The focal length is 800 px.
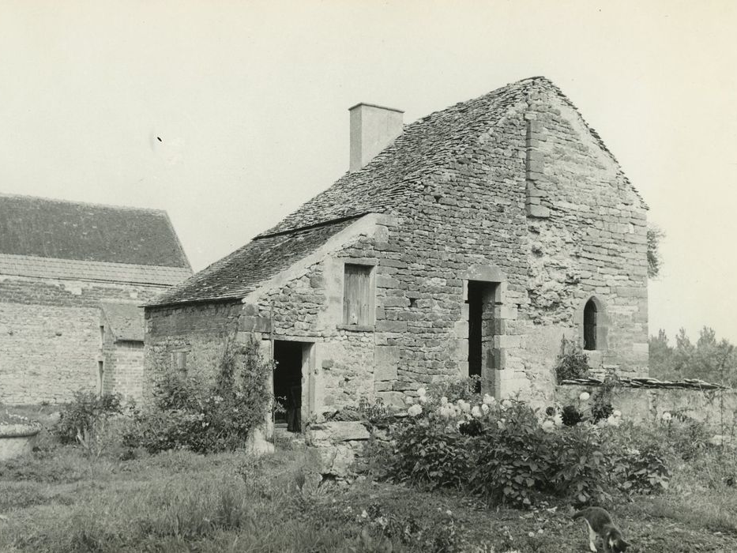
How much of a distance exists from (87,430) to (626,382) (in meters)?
9.53

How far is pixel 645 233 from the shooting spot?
708 inches

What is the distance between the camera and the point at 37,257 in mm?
28956

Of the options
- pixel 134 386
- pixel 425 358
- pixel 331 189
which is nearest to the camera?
pixel 425 358

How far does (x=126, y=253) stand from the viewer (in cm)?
3103

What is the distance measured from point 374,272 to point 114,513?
25.4 feet

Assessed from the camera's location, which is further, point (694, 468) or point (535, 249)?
point (535, 249)

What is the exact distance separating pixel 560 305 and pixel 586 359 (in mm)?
1224

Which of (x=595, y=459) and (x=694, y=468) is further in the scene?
(x=694, y=468)

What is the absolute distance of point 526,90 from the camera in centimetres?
1655

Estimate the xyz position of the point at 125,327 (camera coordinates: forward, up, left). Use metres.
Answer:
(24.87, -1.59, 7.61)

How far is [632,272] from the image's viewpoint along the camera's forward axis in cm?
1758

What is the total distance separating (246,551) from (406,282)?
29.5ft

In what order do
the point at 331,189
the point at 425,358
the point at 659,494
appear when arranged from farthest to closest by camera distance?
1. the point at 331,189
2. the point at 425,358
3. the point at 659,494

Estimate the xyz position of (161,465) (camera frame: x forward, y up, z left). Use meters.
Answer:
(12.12, -2.88, 3.15)

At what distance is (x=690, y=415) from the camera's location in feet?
39.2

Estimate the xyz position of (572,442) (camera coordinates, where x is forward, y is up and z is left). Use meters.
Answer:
(8.00, -1.65, -2.04)

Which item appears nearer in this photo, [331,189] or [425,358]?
[425,358]

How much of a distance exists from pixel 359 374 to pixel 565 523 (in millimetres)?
7529

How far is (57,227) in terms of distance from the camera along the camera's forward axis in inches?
1208

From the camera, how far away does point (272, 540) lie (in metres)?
6.74

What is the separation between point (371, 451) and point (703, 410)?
5.64 meters

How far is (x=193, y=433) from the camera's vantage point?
13591 millimetres
